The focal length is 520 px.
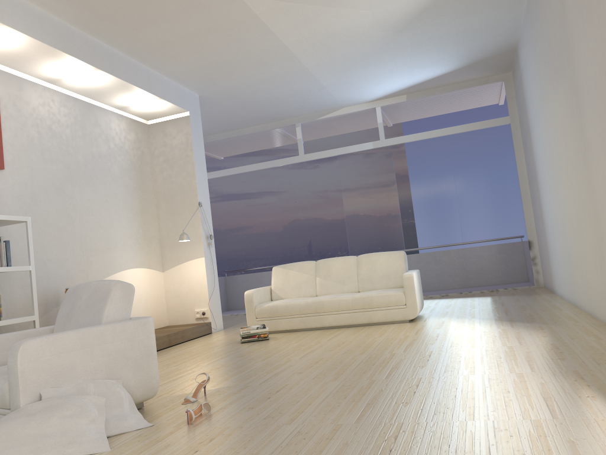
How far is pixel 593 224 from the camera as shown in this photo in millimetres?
4420

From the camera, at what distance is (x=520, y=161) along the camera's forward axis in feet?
28.4

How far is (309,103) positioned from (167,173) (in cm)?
286

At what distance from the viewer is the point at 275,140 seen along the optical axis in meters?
11.1

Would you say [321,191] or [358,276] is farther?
[321,191]

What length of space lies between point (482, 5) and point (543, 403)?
16.8ft

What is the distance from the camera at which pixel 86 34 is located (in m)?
5.73

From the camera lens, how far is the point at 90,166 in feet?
21.5

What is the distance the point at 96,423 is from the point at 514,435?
2043 mm

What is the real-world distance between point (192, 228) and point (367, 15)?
3.75 m

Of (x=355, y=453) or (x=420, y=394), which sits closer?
(x=355, y=453)

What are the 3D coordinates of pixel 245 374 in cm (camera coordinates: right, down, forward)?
(-45, 115, 412)

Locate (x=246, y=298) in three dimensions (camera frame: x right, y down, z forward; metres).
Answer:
(-0.72, 0.91, 6.70)

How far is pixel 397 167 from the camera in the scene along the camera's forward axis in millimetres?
9315

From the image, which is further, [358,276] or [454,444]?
[358,276]

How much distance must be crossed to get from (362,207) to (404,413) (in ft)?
23.0

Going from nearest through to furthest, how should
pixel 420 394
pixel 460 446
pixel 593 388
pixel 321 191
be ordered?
pixel 460 446 → pixel 593 388 → pixel 420 394 → pixel 321 191

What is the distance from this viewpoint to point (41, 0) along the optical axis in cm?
499

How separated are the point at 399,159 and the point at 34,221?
601cm

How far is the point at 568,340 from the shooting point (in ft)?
13.0

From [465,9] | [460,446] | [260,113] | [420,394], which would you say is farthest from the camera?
[260,113]

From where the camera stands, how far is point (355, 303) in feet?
20.5

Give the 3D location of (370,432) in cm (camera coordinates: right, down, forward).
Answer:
(31, 94, 240)
